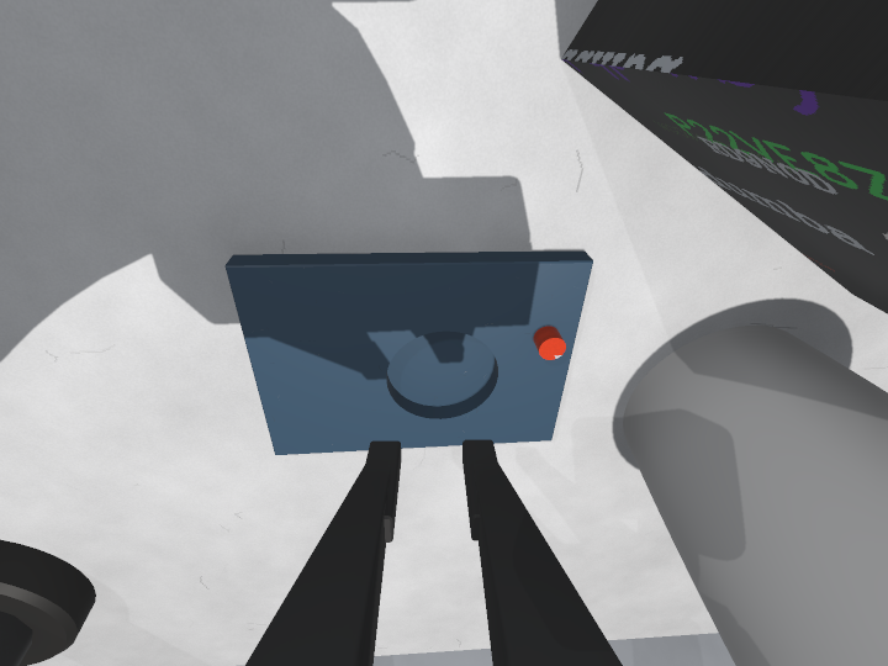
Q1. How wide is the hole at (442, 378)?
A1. 4.2 cm.

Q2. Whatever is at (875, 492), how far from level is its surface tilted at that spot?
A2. 88 degrees.

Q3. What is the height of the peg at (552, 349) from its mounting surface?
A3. 0.8 cm.

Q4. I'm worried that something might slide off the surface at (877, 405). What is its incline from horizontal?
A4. 87 degrees.

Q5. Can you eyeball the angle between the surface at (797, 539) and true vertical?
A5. 2 degrees.

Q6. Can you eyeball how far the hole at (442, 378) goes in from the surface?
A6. 0.7 cm.

